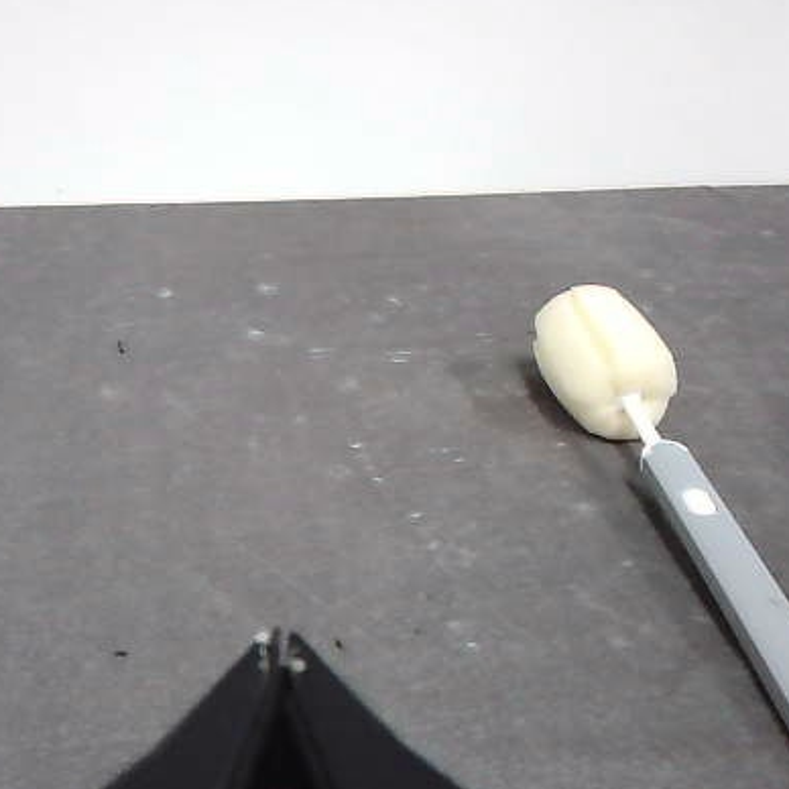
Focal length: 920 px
need width of the sponge
Give it in cm. The sponge: about 5.1 cm.
